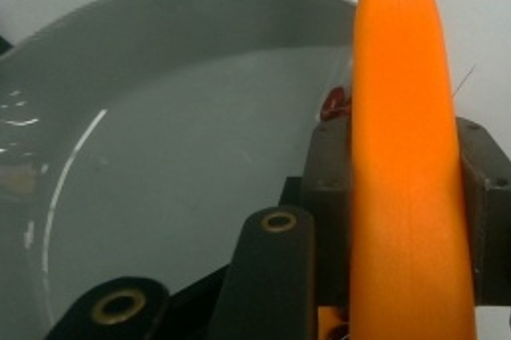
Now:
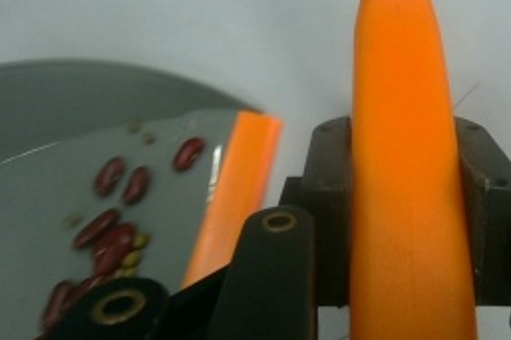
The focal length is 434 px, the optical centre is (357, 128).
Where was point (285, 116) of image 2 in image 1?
hidden
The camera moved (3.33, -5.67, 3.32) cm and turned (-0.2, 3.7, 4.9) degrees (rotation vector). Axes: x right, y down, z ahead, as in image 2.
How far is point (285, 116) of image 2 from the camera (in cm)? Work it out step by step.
In image 1: hidden, so can't triangulate
Estimated depth ~ 17.4 cm
